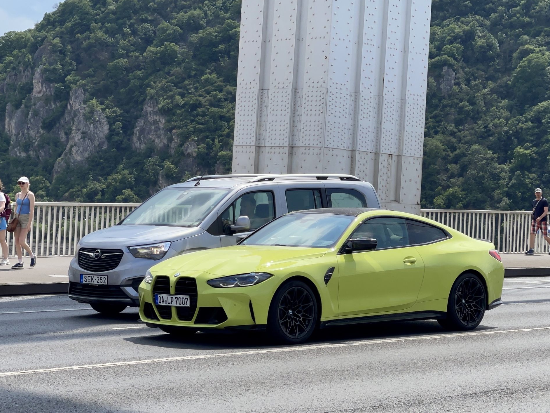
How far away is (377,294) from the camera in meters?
9.94

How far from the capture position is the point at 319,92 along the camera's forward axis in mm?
22271

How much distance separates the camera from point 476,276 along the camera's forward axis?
35.9ft

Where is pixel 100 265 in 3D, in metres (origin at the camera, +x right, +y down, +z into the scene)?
(-2.11, 0.72, 11.45)

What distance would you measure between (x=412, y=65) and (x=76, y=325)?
15.4 m

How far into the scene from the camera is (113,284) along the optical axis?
11.3 metres

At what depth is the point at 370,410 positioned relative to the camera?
21.0ft

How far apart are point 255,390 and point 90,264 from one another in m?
5.08

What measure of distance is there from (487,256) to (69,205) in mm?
12305

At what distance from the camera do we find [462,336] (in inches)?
413

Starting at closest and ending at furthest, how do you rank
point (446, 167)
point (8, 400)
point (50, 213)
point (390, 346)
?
point (8, 400) → point (390, 346) → point (50, 213) → point (446, 167)

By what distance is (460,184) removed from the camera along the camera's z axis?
250 feet

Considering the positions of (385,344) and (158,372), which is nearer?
(158,372)

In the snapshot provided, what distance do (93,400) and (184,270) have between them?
2799 millimetres

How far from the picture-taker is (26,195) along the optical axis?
59.0 feet

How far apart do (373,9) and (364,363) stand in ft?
51.6

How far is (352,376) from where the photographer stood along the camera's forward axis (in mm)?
7714

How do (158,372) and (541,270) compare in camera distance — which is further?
(541,270)

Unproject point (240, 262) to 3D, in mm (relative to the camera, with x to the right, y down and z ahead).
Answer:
(-337, 547, 9263)

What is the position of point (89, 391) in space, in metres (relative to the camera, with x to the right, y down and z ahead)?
(-1.35, 1.35, 6.86)

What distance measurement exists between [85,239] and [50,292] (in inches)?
160

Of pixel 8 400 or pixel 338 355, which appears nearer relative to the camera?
pixel 8 400

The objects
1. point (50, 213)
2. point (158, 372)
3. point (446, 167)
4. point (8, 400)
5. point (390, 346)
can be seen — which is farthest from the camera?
point (446, 167)
